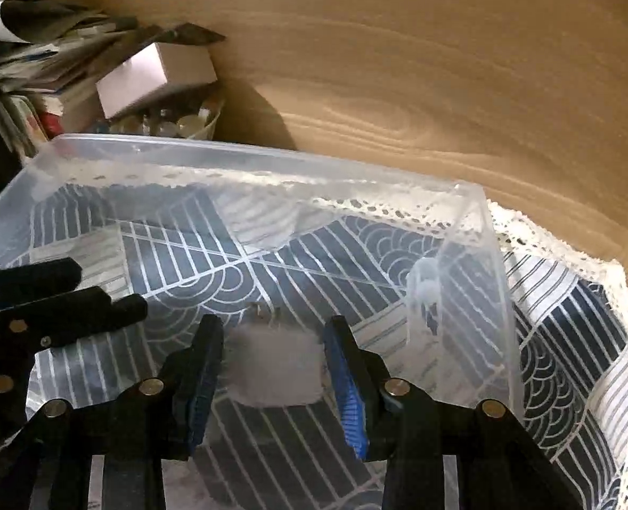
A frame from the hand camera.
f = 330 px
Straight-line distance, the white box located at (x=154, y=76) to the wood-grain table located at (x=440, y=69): 202 mm.
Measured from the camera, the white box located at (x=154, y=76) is 182 mm away.
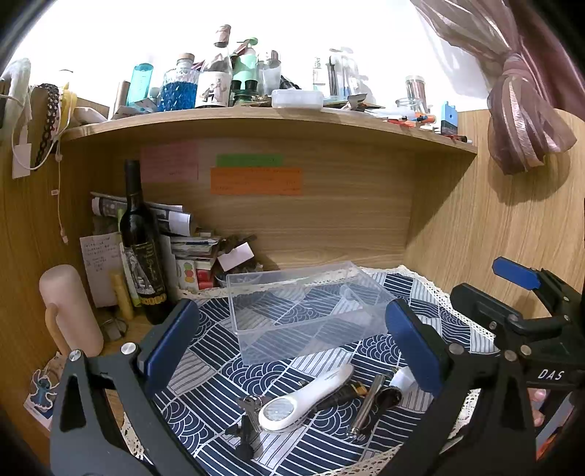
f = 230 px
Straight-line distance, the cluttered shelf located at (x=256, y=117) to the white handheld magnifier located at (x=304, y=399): 339 mm.
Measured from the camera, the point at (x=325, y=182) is 513 mm away.
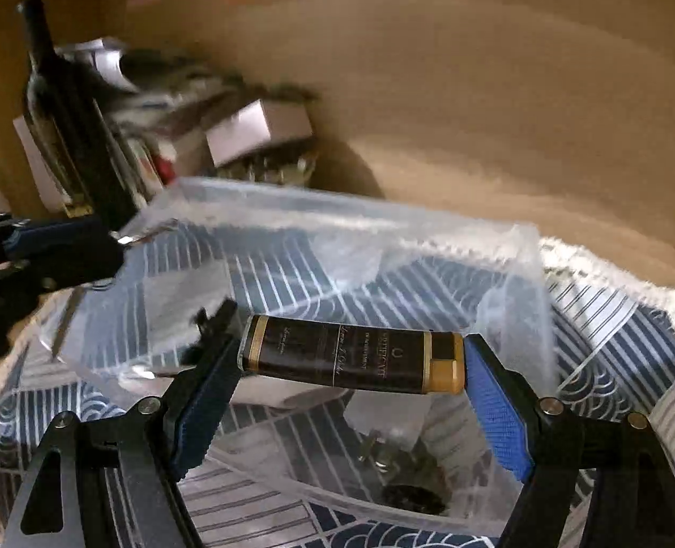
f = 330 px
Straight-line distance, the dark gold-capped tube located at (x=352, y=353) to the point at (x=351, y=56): 245 mm.
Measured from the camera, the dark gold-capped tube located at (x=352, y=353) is 111 mm away.
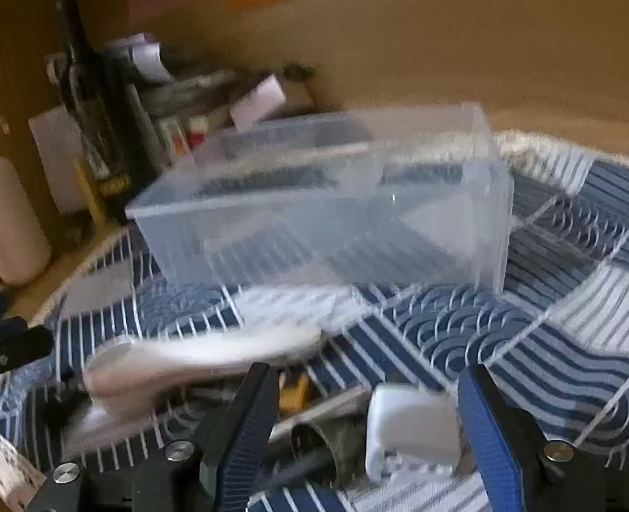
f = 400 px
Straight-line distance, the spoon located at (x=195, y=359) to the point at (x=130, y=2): 551 mm.
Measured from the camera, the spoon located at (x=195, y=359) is 207 mm away.
